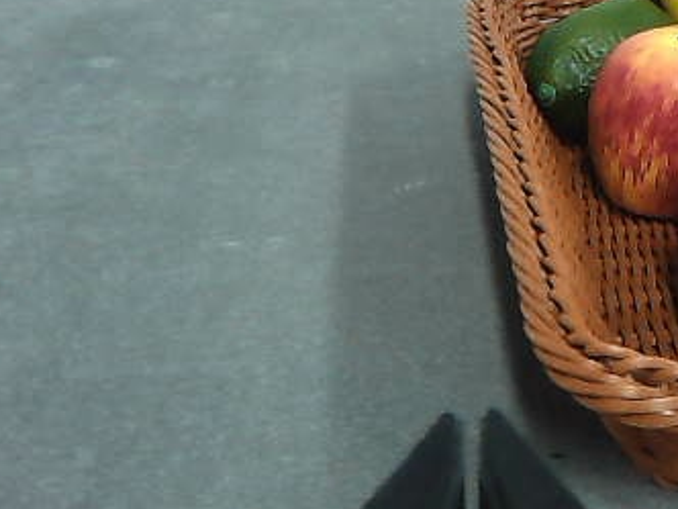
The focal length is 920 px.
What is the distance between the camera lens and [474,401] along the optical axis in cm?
29.5

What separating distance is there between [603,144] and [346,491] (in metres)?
0.160

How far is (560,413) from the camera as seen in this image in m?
0.287

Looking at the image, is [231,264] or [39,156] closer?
[231,264]

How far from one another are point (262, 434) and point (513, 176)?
0.111 m

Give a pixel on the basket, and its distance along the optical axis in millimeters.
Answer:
[564,279], 239 millimeters

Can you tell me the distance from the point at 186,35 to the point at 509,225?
0.355 metres

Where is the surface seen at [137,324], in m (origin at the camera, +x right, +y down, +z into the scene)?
(-0.070, 0.024, 0.344)

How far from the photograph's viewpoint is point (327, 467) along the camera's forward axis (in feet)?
0.919

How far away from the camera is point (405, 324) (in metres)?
0.331

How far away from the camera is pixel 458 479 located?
0.105 meters

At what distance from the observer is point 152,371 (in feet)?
1.058

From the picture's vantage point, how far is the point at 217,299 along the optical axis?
13.85 inches

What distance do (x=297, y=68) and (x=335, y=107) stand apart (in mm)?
58

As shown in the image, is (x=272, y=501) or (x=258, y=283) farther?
(x=258, y=283)

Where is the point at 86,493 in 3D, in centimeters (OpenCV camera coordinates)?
(-7.1, 6.8, 28.2)

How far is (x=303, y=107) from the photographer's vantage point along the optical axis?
480 mm

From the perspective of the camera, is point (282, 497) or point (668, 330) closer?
point (282, 497)
